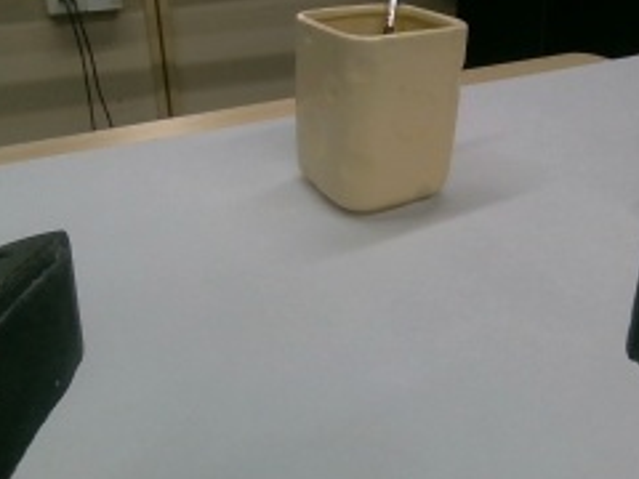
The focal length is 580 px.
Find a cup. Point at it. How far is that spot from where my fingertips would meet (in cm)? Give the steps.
Where the fingertips would meet: at (346, 251), depth ≈ 11.4 cm
Cup: at (376, 78), depth ≈ 30.7 cm
Forward = object depth - fingertip depth = 30.7 - 11.4 = 19.3 cm
Right of the fingertips ≈ 3.3 cm
Down from the fingertips ≈ -7.9 cm
Total distance = √(forward² + right² + down²) = √(19.3² + 3.3² + (-7.9)²) = 21.1 cm
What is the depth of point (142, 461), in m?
0.21
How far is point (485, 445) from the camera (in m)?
0.21
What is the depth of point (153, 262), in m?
0.32
